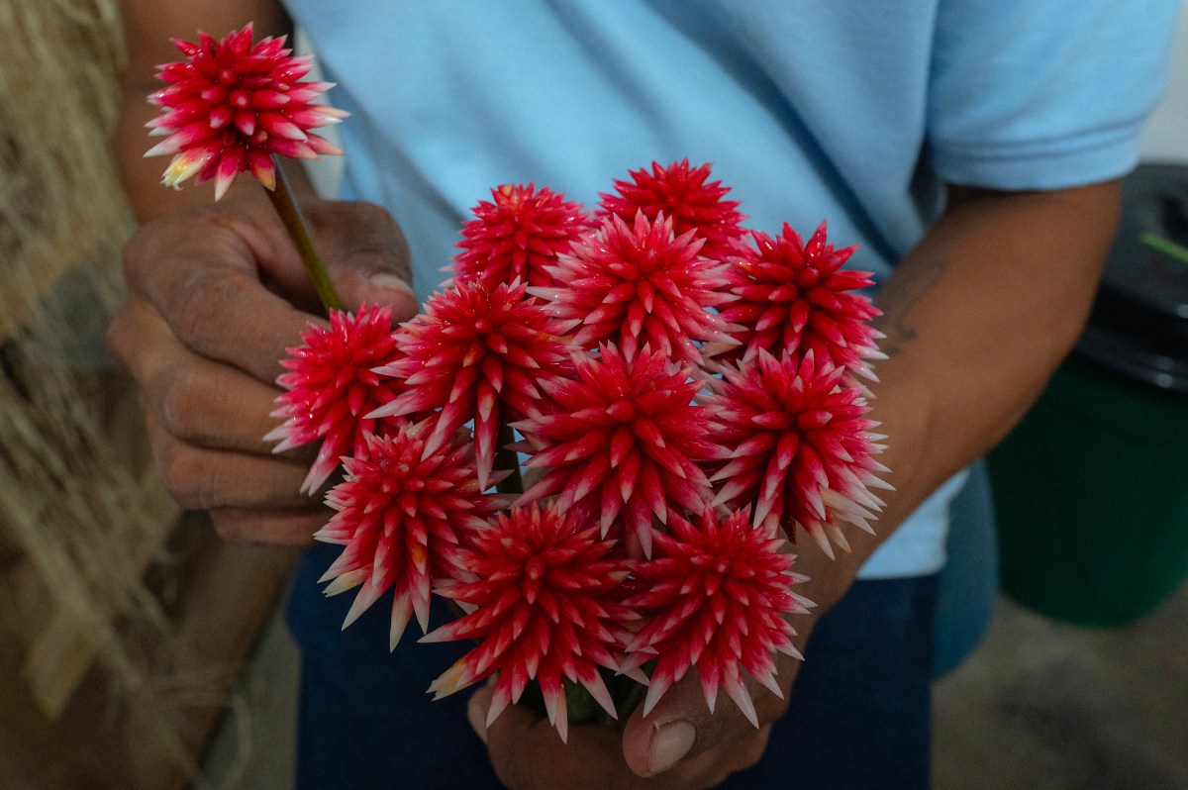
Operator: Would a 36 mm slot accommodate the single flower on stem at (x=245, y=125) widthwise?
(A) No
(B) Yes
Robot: A
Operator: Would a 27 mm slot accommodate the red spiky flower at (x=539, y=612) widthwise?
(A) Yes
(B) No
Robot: B
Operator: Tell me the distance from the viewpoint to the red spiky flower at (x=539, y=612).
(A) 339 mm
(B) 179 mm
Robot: A
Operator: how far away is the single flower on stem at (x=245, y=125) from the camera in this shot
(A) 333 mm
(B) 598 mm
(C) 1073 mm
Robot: A
